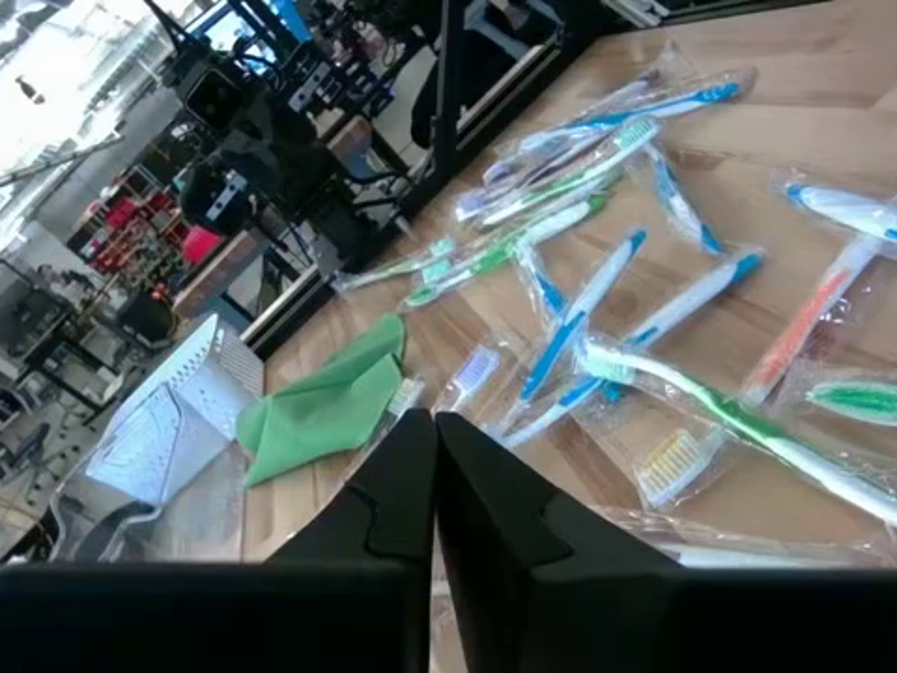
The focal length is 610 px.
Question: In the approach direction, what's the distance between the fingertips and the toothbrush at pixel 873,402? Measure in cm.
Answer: ~9.4 centimeters

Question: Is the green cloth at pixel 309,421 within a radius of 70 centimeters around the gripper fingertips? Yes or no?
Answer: yes

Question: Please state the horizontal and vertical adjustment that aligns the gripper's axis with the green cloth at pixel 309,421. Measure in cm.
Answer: left: 7.3 centimeters, down: 17.4 centimeters

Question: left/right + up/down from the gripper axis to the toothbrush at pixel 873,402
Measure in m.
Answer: right: 0.161 meters, down: 0.037 meters

